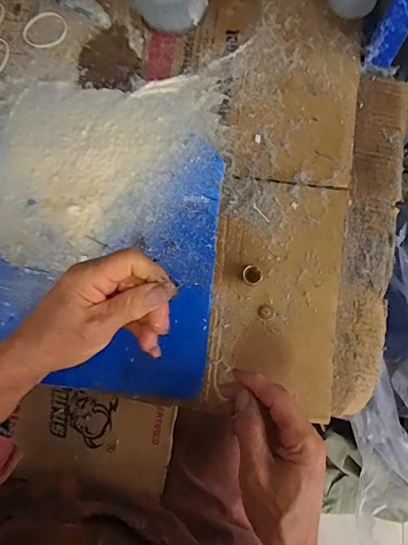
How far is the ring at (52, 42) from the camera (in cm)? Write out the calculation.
Endpoints: (23, 30), (68, 30)
Real size ~ 5.5 cm
Apparent size = 68 - 23 = 45 px
Focal length ~ 400 px
Distance from the camera = focal length * real size / apparent size = 400 * 5.5 / 45 = 48.9 cm
